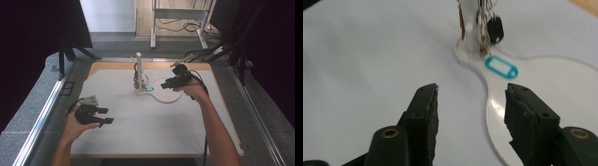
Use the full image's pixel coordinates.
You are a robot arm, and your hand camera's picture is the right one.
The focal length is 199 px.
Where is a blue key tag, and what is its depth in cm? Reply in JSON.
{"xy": [500, 67], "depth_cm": 27.6}
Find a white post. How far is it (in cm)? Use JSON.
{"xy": [467, 10], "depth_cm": 22.3}
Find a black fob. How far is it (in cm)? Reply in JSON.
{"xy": [495, 30], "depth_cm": 27.9}
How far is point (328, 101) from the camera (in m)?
0.314
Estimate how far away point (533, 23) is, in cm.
31.3
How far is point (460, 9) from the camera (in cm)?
23.8
